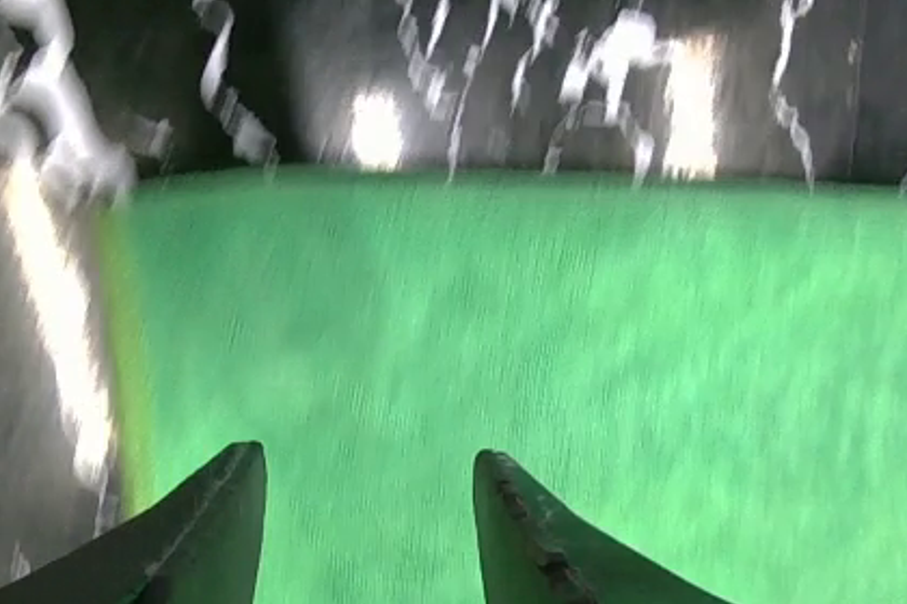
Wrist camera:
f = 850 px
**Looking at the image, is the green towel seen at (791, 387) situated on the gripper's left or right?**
right

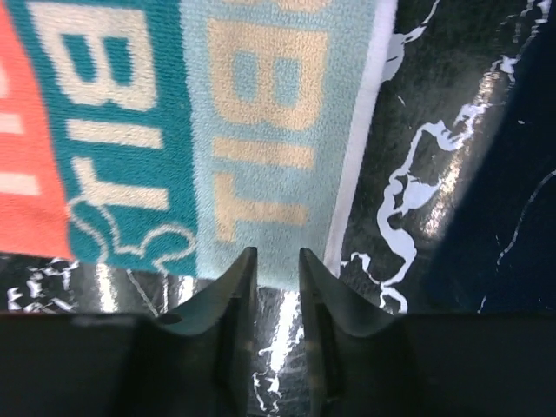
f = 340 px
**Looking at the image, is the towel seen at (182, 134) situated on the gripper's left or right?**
left

